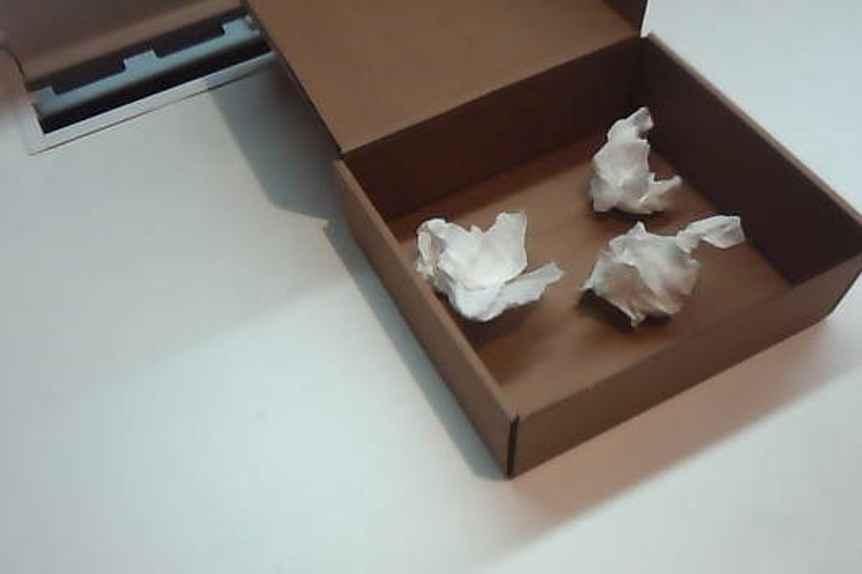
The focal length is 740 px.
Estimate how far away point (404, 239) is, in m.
0.443
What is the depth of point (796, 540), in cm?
34.3
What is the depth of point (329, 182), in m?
0.470
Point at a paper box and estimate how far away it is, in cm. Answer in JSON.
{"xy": [662, 373], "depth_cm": 34.7}
